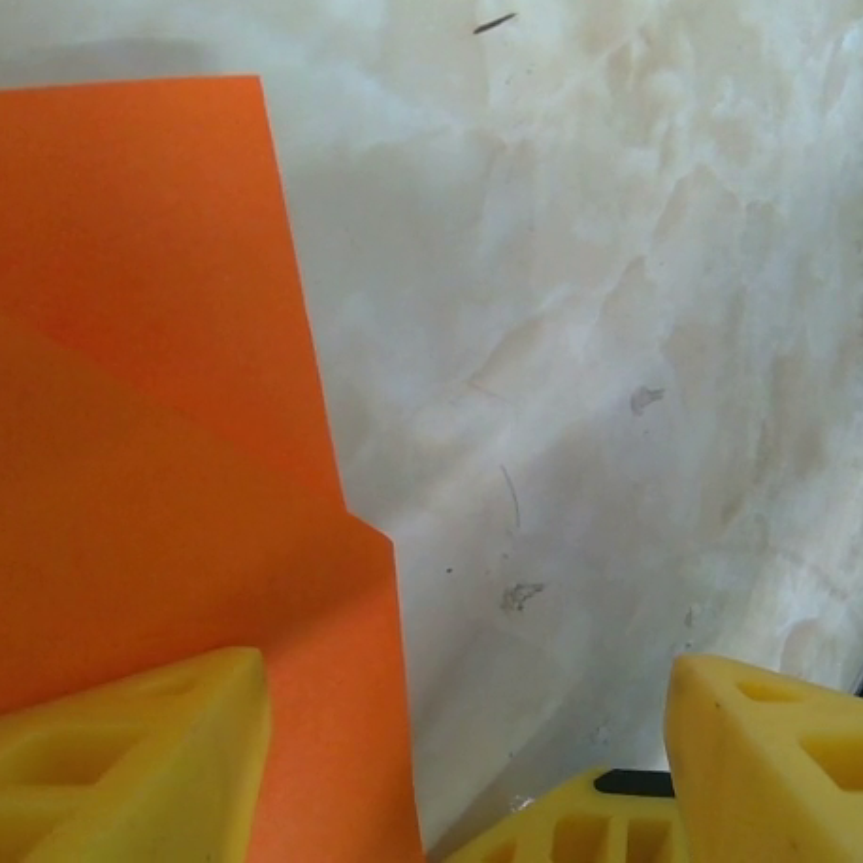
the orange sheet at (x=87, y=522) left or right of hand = left
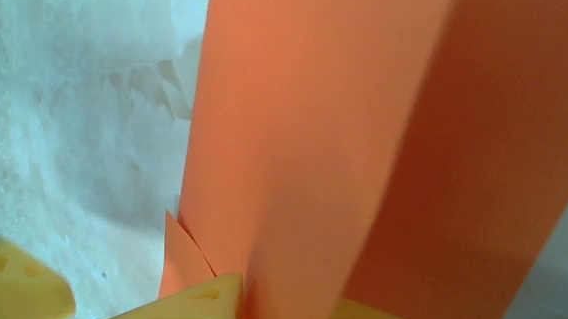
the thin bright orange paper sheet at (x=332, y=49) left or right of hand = right
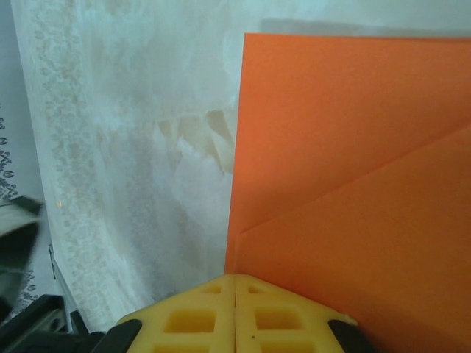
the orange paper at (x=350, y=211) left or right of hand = right
